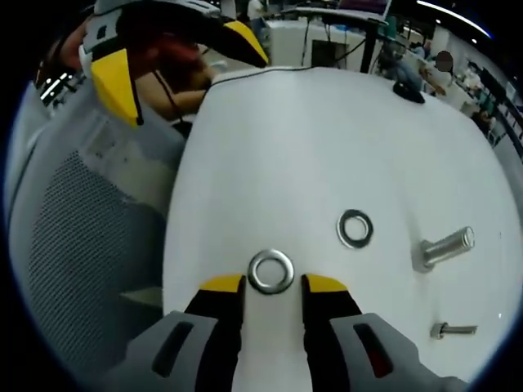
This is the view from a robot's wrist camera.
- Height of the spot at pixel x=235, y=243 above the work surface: 0.0 cm.
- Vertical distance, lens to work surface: 13.8 cm.
